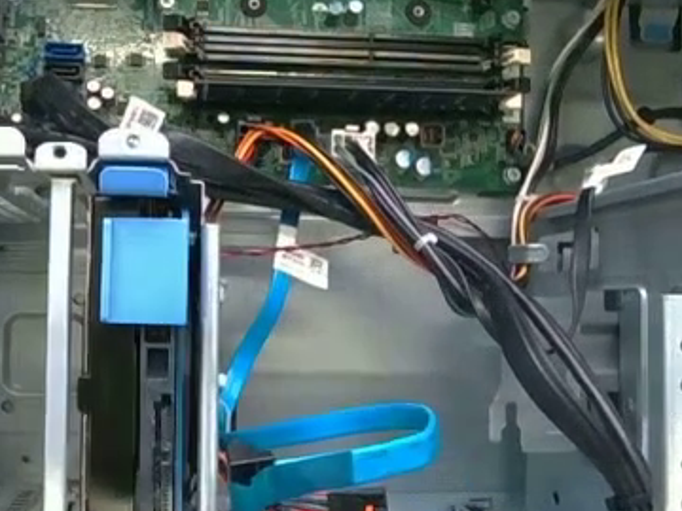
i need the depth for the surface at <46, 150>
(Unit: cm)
17.6 cm

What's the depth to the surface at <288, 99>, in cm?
32.1 cm

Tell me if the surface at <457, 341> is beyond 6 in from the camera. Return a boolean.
True

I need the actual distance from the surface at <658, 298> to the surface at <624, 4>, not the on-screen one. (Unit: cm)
22.7 cm

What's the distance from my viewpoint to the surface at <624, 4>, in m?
0.384 m

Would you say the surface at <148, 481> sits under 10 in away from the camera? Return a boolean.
True

